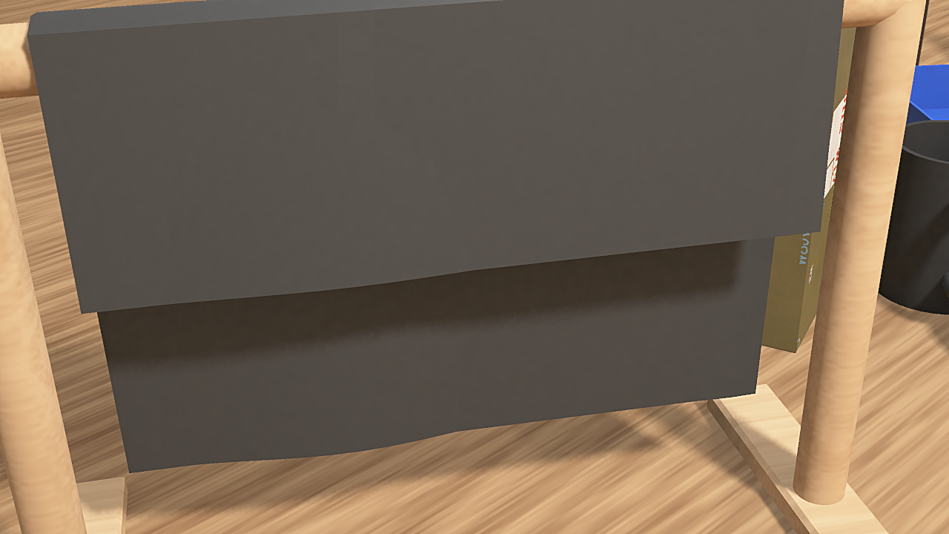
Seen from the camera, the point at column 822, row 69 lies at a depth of 14.9 inches.
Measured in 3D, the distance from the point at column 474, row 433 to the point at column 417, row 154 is 8.4 inches.
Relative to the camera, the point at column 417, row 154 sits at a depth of 14.1 inches.
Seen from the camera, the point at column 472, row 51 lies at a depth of 13.8 inches.
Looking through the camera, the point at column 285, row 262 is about 14.3 inches away.
